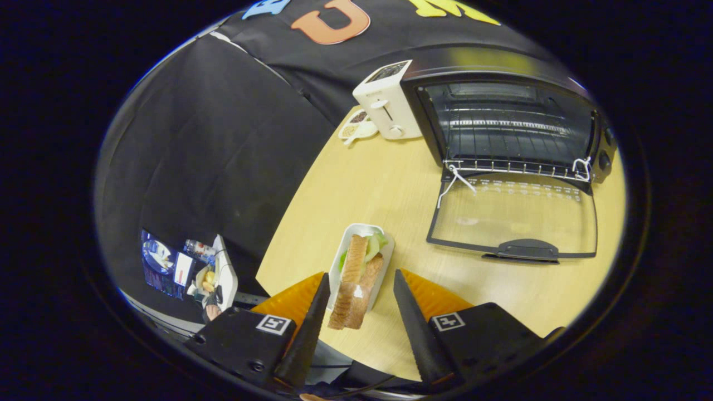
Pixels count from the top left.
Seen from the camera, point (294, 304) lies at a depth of 9 centimeters.
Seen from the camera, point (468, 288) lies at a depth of 18 centimeters.
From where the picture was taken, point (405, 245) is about 26 centimeters away.
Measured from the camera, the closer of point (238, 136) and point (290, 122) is point (238, 136).
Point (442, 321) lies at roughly 6 centimeters from the camera.
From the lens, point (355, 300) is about 13 centimeters away.
